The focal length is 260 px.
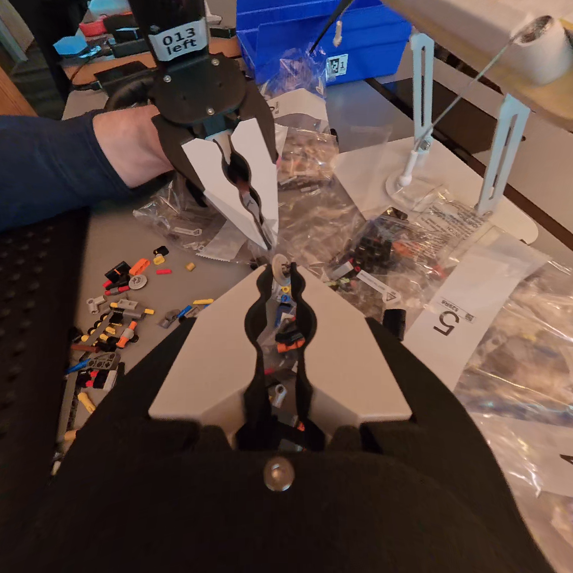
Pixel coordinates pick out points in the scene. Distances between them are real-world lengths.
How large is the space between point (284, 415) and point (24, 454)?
18.3 centimetres

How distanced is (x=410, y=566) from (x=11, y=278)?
0.377 metres

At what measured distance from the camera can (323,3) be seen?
562 millimetres

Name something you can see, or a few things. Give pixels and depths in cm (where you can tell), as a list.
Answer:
- black perforated mat [19,317]: 23.5 cm
- white stand [423,90]
- table [104,236]: 32.2 cm

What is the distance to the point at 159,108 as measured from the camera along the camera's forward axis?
20.2 cm

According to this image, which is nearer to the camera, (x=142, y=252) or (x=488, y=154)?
(x=142, y=252)

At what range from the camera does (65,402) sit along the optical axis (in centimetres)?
21.0

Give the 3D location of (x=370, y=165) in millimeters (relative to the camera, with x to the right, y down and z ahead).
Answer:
(116, -166, 370)

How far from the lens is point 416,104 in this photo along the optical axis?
31.6 cm

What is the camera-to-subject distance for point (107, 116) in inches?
10.43

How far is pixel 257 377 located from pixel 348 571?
41 mm

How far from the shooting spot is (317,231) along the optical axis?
29.2 centimetres

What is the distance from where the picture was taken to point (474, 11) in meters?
0.160

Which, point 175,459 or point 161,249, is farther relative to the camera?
point 161,249

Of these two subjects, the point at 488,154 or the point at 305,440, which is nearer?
the point at 305,440

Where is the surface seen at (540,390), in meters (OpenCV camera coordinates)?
(0.166, 0.069, 0.174)

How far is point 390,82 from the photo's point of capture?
0.515 m

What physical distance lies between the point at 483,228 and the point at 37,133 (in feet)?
1.486
